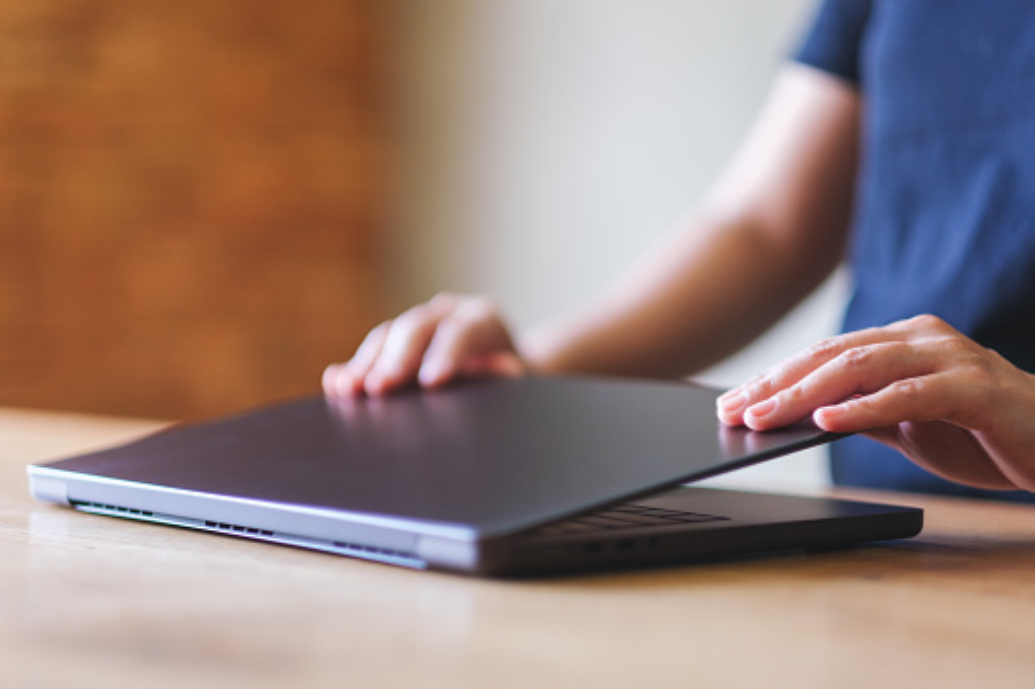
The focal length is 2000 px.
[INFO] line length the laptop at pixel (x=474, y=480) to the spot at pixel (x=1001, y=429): 25 centimetres.
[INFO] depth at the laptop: 86 centimetres.
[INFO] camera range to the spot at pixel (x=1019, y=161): 127 centimetres.
